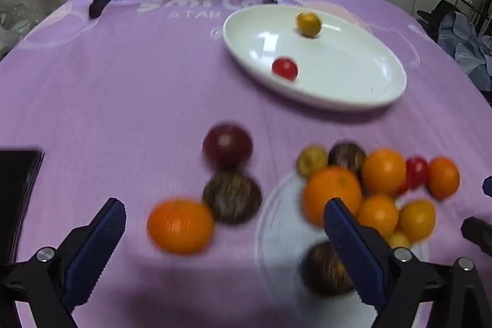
Question: Supposing the image were spun a quarter turn twice, would the red tomato at <416, 165> lie to the left or right of the dark fruit at <226, 145>?
Answer: left

Question: Looking at this photo, which side of the red tomato at <416, 165> holds the dark fruit at <226, 145>, left or right?
Answer: left

